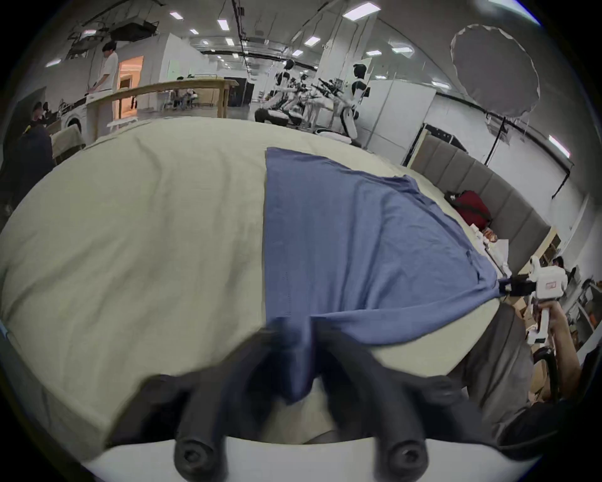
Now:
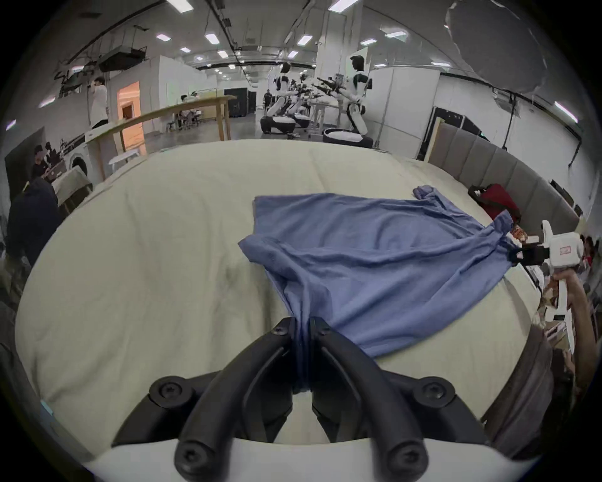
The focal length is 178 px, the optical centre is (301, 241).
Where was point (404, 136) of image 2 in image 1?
[391, 145]
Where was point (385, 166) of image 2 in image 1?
[371, 160]
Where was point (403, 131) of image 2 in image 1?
[391, 141]
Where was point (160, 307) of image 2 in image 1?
[177, 203]
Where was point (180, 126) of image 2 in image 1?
[175, 106]
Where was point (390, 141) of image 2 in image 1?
[377, 147]
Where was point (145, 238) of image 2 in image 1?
[161, 165]
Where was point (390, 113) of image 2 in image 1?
[381, 123]
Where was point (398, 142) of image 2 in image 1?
[385, 149]
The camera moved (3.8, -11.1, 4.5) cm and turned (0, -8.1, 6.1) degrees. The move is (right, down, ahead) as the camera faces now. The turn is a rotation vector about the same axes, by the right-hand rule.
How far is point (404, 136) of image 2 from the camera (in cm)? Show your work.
Same point in image 1: (391, 145)
Lens distortion: too large to triangulate
Estimated depth ≈ 229.0 cm
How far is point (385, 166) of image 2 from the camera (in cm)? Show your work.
Same point in image 1: (371, 160)
Lens distortion: too large to triangulate
Estimated depth ≈ 67.8 cm
